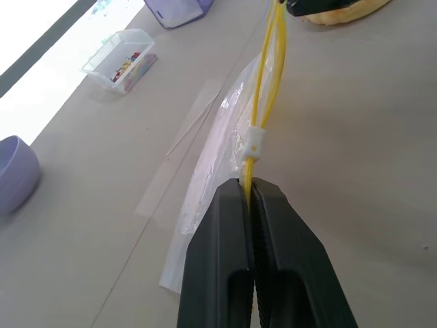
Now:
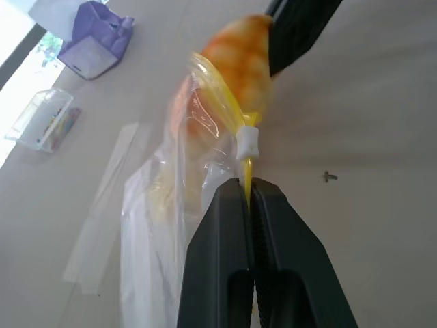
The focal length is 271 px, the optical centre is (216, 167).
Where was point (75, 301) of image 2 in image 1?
[141, 238]
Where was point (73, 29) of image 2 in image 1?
out of view
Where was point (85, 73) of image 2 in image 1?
[165, 21]
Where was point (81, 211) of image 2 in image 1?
[152, 156]
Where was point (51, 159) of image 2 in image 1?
[121, 100]
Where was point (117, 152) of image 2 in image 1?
[195, 106]
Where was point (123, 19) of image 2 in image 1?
out of view
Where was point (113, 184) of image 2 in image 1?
[189, 136]
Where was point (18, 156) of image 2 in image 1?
[86, 91]
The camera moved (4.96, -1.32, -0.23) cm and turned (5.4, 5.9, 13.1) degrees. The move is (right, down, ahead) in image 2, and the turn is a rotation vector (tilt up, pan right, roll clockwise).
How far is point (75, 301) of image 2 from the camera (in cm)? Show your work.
Same point in image 1: (141, 238)
Lens distortion: small
With the camera's turn undone = (141, 238) rotated by (-5.4, -5.9, -13.1) degrees = (130, 288)
Parallax in x = 130 - 75 = 55 px
Pixels from centre = 130 - 216 = -86 px
Depth = (focal length * move right - pixels from centre * move ahead) / parallax = (271 * 4.96 - (-86) * (-0.23)) / 55 = (1344.16 - 19.78) / 55 = 1324.38 / 55 = 24.1 cm
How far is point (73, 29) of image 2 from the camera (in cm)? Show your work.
Same point in image 1: out of view, so can't triangulate
Depth by eye ~ 46.5 cm
